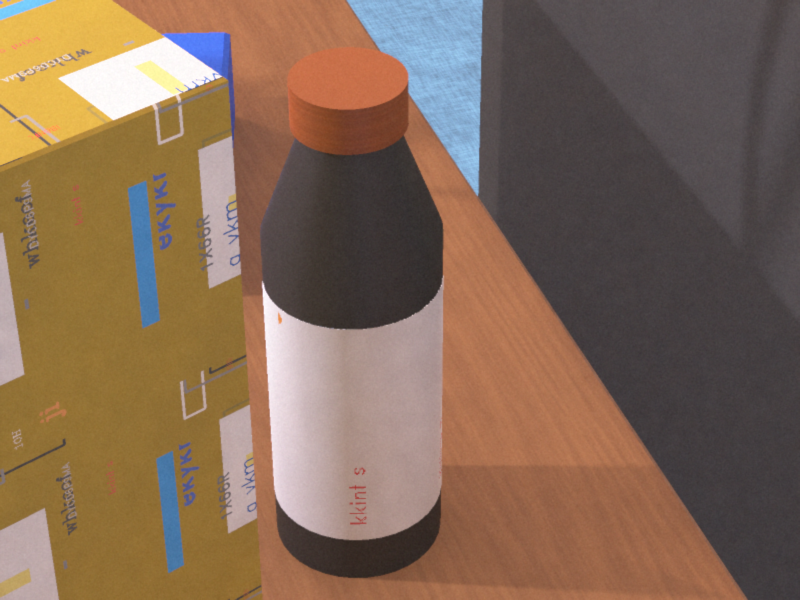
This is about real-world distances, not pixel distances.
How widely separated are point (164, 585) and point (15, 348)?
84 mm

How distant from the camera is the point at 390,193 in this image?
0.50 metres

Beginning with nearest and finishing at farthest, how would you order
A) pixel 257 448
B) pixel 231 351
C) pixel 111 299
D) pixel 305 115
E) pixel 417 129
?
pixel 111 299 → pixel 231 351 → pixel 305 115 → pixel 257 448 → pixel 417 129

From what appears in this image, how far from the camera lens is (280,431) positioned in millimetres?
549

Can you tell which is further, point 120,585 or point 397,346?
point 397,346

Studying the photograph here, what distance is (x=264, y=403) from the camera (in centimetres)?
62.9

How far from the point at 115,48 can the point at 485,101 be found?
0.74 m

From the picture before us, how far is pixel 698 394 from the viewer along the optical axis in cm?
91.5

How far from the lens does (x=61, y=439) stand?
400 mm

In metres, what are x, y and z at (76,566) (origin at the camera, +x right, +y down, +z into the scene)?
(-0.068, 0.056, 0.420)

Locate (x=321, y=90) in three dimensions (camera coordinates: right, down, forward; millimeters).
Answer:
(-19, -51, 491)

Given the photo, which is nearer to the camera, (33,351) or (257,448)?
(33,351)

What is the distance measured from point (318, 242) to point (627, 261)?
48.0 cm

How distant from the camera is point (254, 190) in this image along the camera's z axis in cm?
72.4

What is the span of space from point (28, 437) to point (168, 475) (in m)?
0.04

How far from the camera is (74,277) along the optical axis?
38.1cm

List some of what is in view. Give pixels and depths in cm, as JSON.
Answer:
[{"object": "bottle", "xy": [353, 323], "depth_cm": 51.2}]

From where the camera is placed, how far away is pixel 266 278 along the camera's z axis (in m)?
0.52
